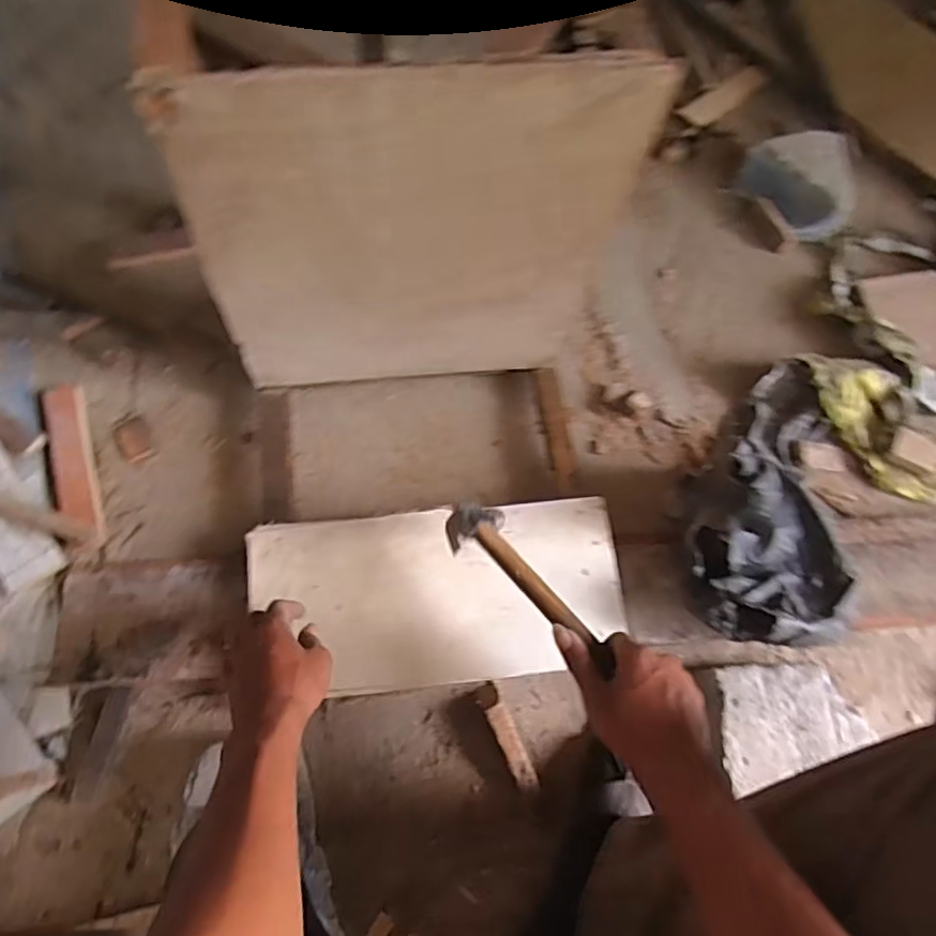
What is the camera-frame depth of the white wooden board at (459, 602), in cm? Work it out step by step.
Edge pixels: (248, 609), (618, 572)
True span parallel to the image plane ≈ 36.6 cm
Span in pixels = sqrt((618 - 248)^2 + (609 - 572)^2) = 372 px
Focal length ≈ 670 px
Depth = focal length * true span / span in pixels = 670 * 36.6 / 372 = 65.9 cm
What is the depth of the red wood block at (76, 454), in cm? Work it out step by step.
Edge pixels: (70, 385), (96, 543)
True span parallel to the image plane ≈ 17.7 cm
Span in pixels = sqrt((96 - 70)^2 + (543 - 385)^2) = 160 px
Depth = focal length * true span / span in pixels = 670 * 17.7 / 160 = 74.1 cm
